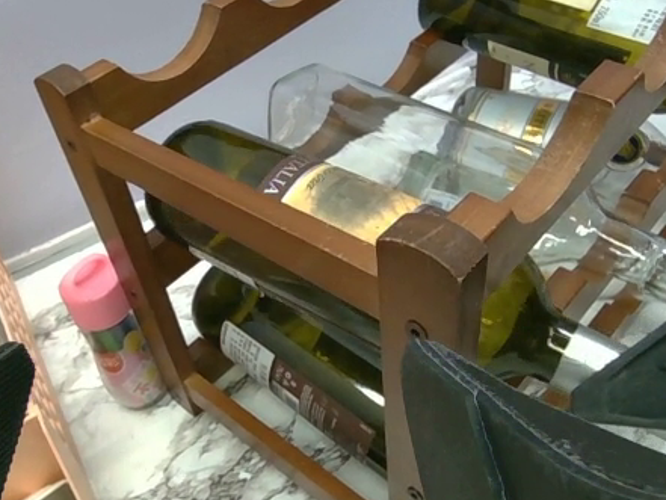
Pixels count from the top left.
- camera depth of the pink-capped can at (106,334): 0.42 m
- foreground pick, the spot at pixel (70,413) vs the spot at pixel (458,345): The spot at pixel (458,345)
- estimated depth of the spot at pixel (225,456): 0.44 m
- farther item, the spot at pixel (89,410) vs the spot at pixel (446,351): The spot at pixel (89,410)
